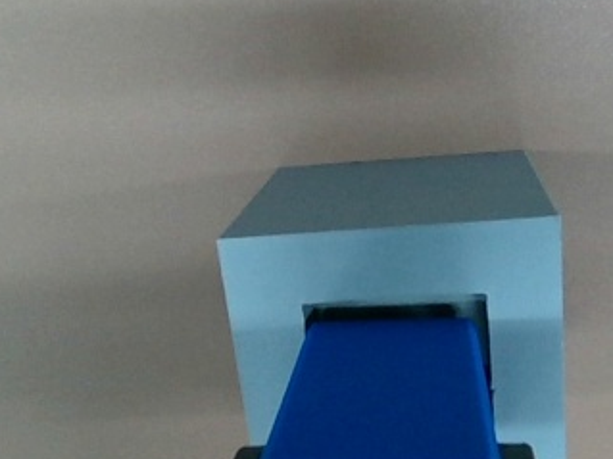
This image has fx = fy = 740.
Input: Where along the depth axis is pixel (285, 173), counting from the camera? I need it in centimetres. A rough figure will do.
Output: 26 cm
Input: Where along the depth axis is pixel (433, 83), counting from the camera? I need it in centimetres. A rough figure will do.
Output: 25 cm
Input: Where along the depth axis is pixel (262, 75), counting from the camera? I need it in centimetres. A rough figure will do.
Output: 26 cm
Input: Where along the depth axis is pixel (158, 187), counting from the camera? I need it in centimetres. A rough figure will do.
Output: 28 cm
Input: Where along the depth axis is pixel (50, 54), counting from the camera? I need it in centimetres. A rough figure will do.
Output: 27 cm
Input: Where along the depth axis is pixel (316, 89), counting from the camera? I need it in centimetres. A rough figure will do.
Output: 26 cm
